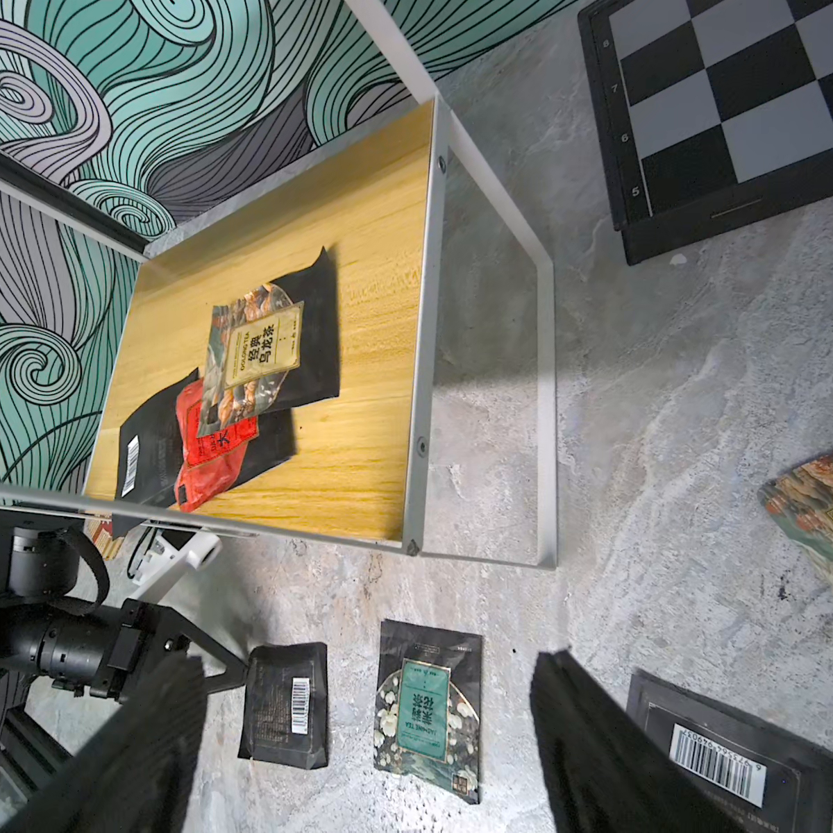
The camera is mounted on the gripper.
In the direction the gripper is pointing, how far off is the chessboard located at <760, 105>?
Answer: 0.227 m.
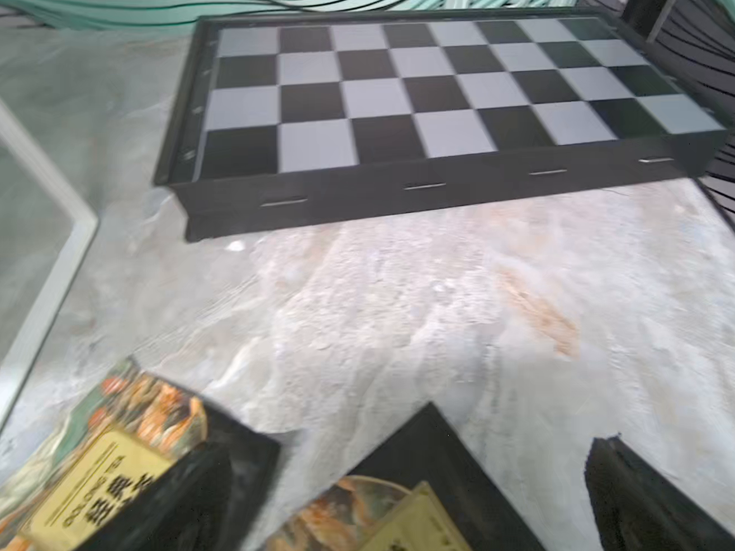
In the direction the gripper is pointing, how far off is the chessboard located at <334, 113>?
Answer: 0.170 m.
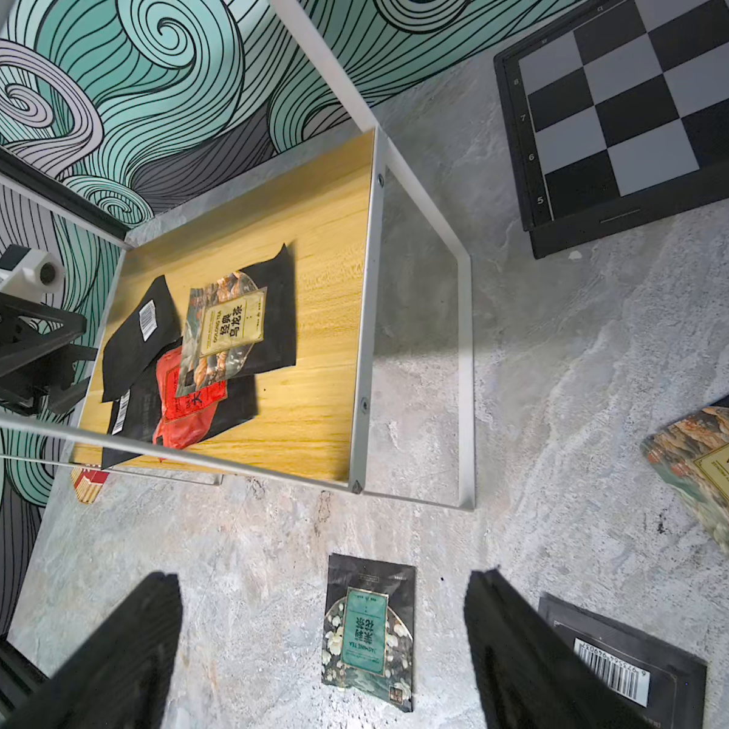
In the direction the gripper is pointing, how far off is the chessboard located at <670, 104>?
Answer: 0.246 m.
